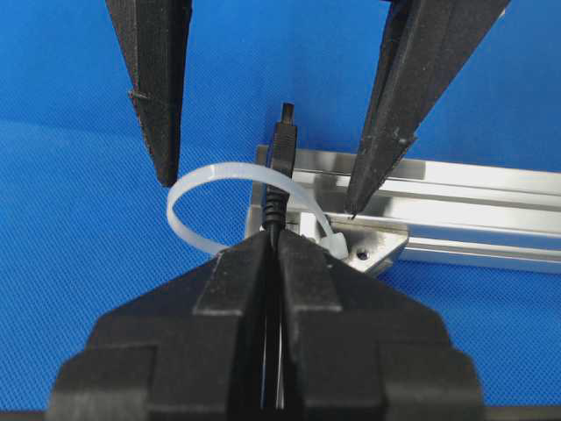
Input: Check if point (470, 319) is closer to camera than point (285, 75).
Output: yes
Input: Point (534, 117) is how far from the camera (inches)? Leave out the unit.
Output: 10.6
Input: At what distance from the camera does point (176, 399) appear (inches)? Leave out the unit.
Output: 3.0
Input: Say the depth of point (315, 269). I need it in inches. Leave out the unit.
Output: 4.5
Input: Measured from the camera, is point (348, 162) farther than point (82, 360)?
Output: yes
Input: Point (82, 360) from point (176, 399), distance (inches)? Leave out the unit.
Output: 0.5
